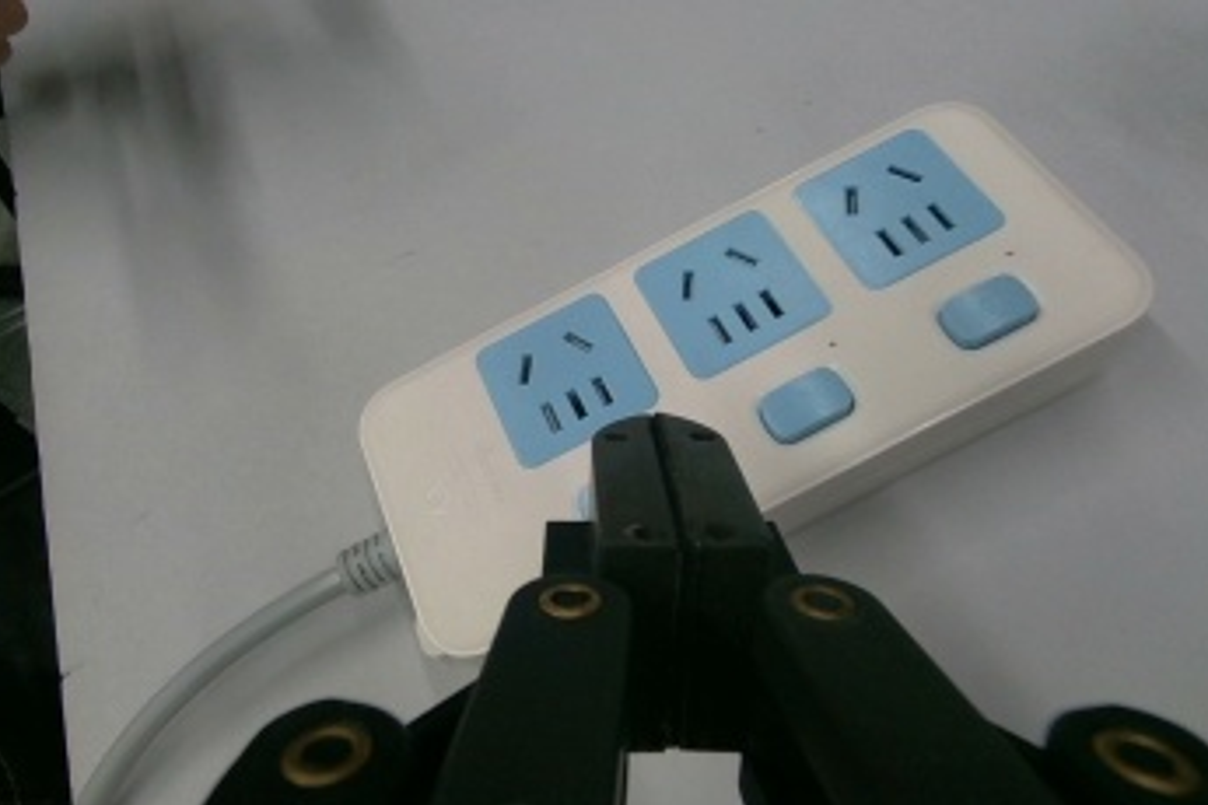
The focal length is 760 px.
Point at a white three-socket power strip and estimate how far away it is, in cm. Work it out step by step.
Position in the image: (744, 351)
Endpoints: (396, 549), (1079, 207)
Apparent size = √((1079 - 396)² + (549 - 207)²) = 764 px
Physical size ≈ 16.3 cm
Distance from the camera = focal length × physical size / apparent size = 760 × 16.3 / 764 = 16.2 cm
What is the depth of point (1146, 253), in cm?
18.2
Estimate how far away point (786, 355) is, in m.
0.162
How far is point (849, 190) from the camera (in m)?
0.175
